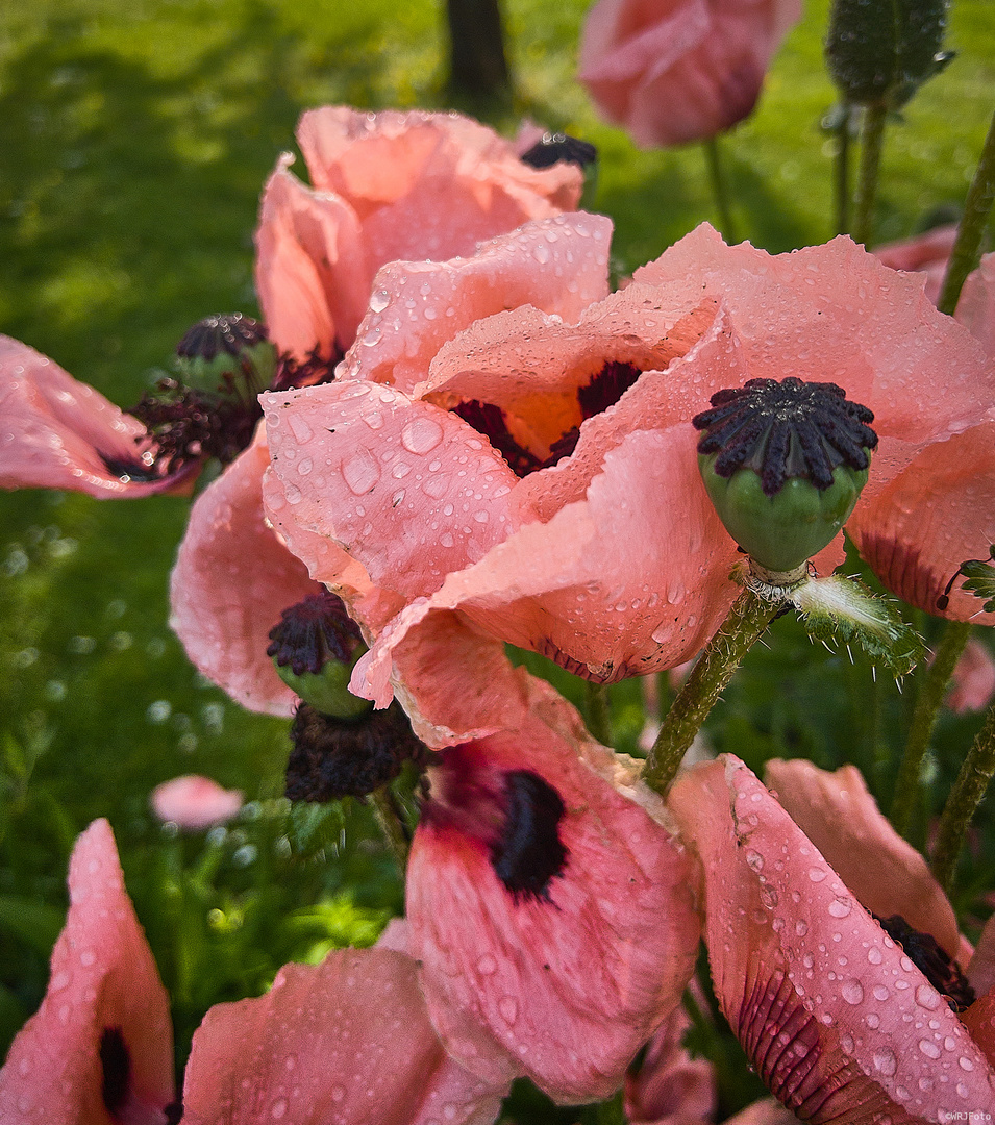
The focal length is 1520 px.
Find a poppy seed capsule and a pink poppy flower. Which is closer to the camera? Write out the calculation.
Poppy seed capsule: at (785, 465), depth ≈ 20.4 cm
Pink poppy flower: at (546, 902), depth ≈ 26.1 cm
Comparison: 20.4 < 26.1
Answer: poppy seed capsule
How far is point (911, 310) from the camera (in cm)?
22.4
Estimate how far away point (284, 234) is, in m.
0.301
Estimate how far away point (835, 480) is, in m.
0.206
